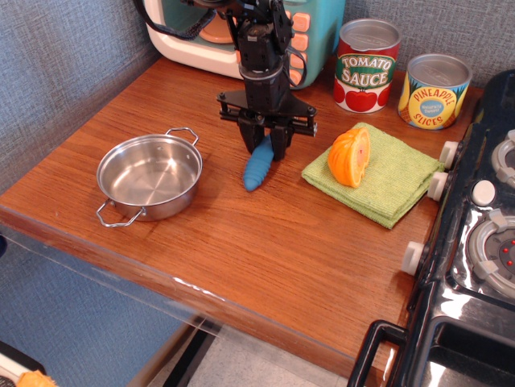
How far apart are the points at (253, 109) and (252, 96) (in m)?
0.02
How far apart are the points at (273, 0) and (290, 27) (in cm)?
5.9
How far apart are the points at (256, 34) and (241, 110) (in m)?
0.09
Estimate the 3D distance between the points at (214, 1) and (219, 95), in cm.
17.5
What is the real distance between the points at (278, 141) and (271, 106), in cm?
4.0
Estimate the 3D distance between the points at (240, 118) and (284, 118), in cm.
4.5
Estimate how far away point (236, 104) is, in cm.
47.3
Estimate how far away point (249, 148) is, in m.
0.51
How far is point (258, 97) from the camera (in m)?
0.45
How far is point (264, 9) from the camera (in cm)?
35.5
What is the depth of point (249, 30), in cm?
41.1
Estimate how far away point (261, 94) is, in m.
0.45
